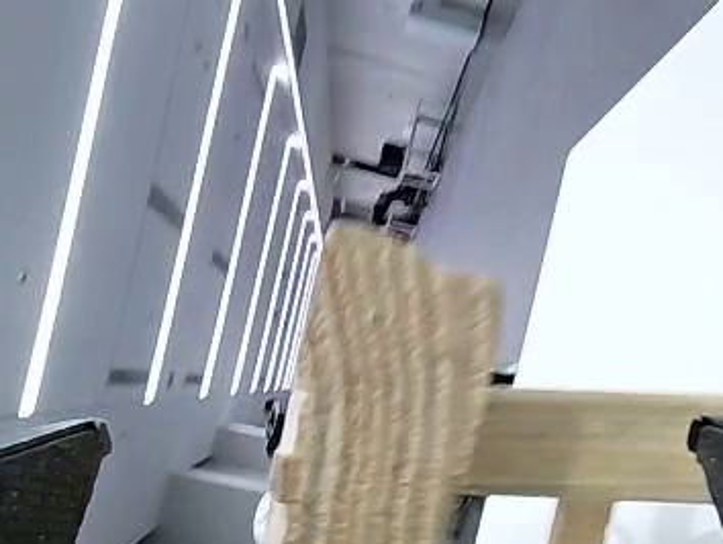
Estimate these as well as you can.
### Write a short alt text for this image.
Close-up of pale wooden pieces seen from a gripper camera in a brightly lit room.

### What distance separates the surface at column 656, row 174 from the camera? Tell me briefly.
Roughly 22.2 in.

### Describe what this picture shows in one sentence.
A tilted wrist-camera view shows pieces of light-coloured wood up close between two dark gripper fingers, with a room lit by long strip lights behind.

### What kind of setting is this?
An indoor room with strip lights

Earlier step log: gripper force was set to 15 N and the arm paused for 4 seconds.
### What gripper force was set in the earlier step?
15 N

